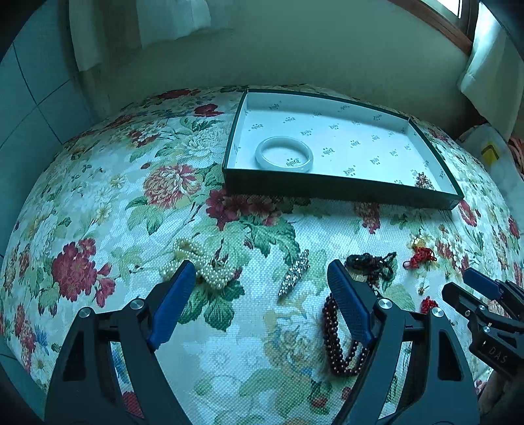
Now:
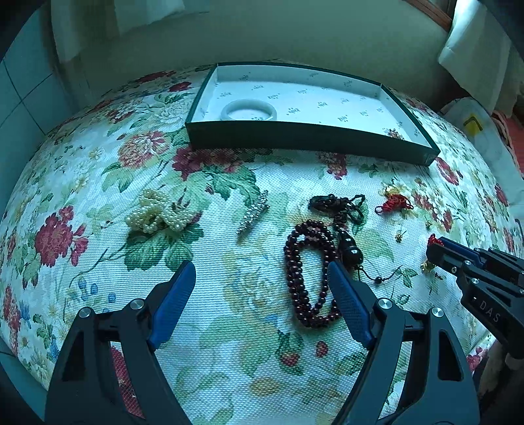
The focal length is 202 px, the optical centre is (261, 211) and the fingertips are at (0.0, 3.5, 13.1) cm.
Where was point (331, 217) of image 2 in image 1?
[365, 275]
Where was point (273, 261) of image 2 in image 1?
[311, 320]
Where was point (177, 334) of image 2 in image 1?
[218, 384]
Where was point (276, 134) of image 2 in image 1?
[315, 186]
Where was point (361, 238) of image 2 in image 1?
[389, 294]
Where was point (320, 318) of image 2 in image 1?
[350, 371]
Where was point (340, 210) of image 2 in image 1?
[374, 270]
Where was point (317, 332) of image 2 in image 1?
[344, 380]
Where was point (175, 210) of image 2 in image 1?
[215, 268]
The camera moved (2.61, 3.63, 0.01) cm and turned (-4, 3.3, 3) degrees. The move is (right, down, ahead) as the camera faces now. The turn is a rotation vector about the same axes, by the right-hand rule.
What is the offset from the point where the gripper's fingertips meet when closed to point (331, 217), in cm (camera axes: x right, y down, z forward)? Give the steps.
Match in image 1: (365, 275)
Lens distortion: too large to triangulate
Depth ~ 16.9 cm
Right of the camera ~ 6.1 cm
Down from the camera ~ 0.5 cm
From the fingertips = (right, down, depth) - fingertips = (6.1, 0.5, 16.9) - (0.0, 3.5, 13.1) = (6.1, -3.0, 3.8) cm
If I closed now, would that point be between the fingertips? no
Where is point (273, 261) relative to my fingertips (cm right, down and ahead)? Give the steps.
Match in image 1: (311, 320)
Lens distortion: too large to triangulate
Depth ~ 14.6 cm
Right of the camera = (x - centre x) * depth / focal length = (273 - 261) * 14.6 / 202 = 0.9 cm
Down from the camera = (y - centre y) * depth / focal length = (261 - 211) * 14.6 / 202 = 3.6 cm
From the fingertips = (right, down, depth) - fingertips = (0.9, 3.6, 14.6) - (0.0, 3.5, 13.1) = (0.9, 0.1, 1.5) cm
If I closed now, would that point be between the fingertips? maybe
